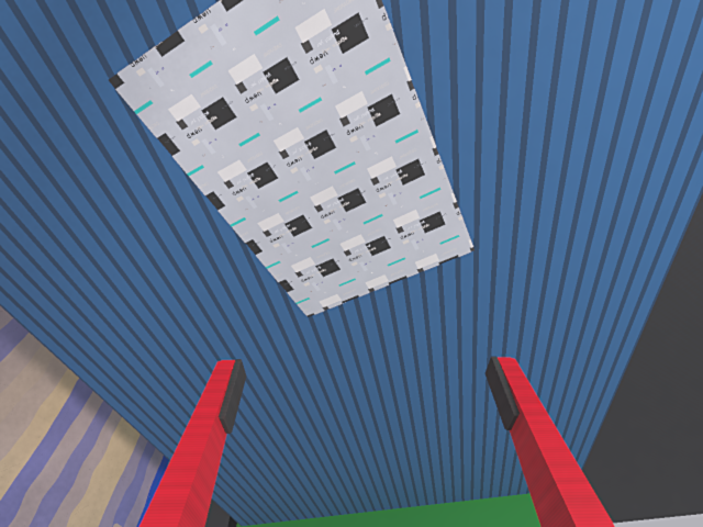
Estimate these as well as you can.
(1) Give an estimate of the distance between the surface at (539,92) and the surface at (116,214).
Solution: I get 39.7 centimetres.
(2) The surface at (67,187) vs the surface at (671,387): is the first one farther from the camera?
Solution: No
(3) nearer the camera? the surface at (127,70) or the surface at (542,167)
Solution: the surface at (127,70)
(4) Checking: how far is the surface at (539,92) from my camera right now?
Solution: Maybe 29.4 centimetres.
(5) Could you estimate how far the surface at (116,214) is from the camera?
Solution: The camera is 34.8 centimetres from the surface at (116,214).
